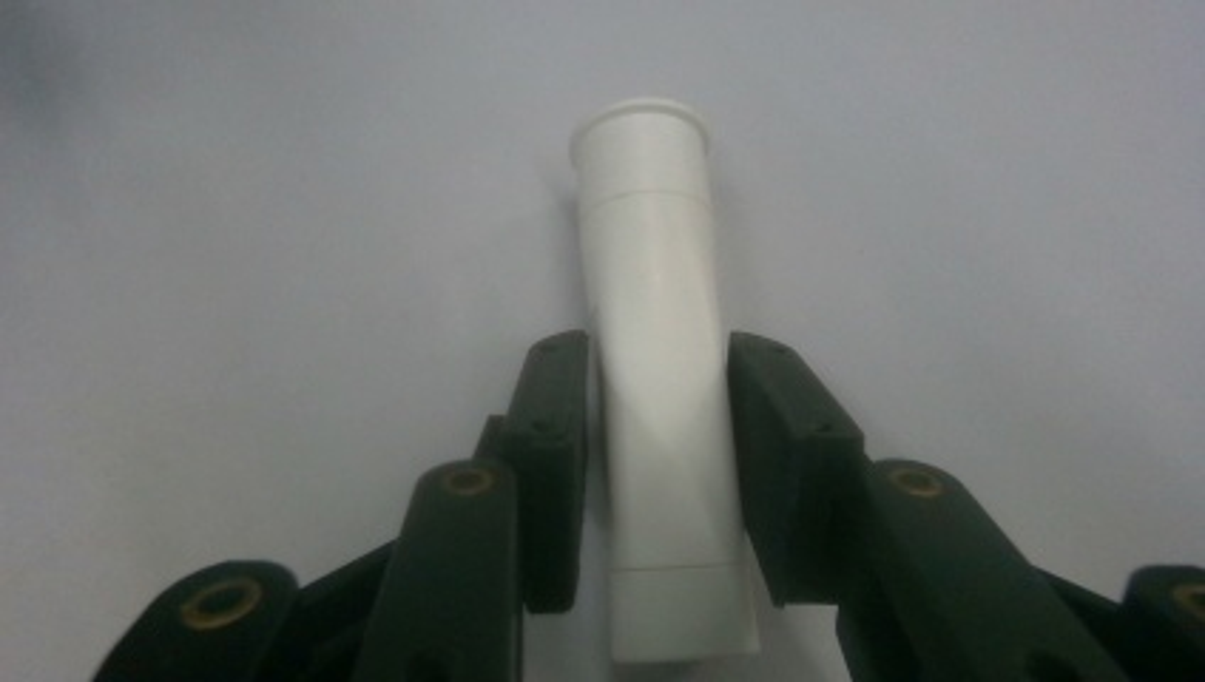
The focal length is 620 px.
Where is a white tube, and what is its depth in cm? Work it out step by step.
Location: (646, 242)
Opposite edges: (607, 385), (723, 375)
Span in pixels = sqrt((723 - 607)^2 + (385 - 375)^2) = 116 px
Real span ≈ 1.5 cm
Depth = focal length * real span / span in pixels = 620 * 1.5 / 116 = 8.0 cm
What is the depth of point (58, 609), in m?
0.10
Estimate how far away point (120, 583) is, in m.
0.10
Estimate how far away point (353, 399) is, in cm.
11.4
